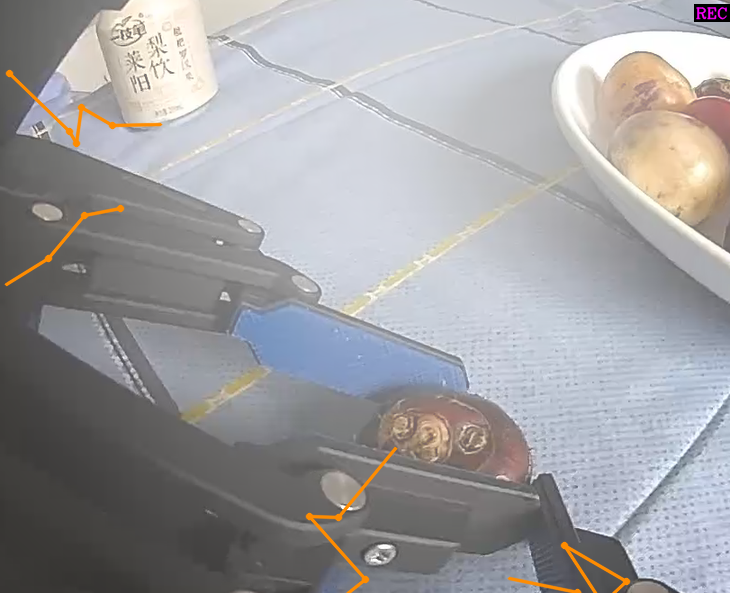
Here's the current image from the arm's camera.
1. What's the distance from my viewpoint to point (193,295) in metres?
In camera coordinates, point (193,295) has a depth of 0.119 m.
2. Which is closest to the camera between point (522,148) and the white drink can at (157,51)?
When point (522,148) and the white drink can at (157,51) are compared by distance to the camera, the closer is point (522,148).
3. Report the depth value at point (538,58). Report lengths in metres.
The z-distance from the camera to point (538,58) is 0.319 m.
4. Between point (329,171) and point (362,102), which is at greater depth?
Between point (329,171) and point (362,102), the greater distance from the camera belongs to point (362,102).
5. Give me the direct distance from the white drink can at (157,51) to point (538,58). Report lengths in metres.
A string stretched from the white drink can at (157,51) to point (538,58) would measure 0.231 m.
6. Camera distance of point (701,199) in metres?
Looking through the camera, point (701,199) is about 0.154 m away.
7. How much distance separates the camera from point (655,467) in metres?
In this image, the depth of point (655,467) is roughly 0.122 m.
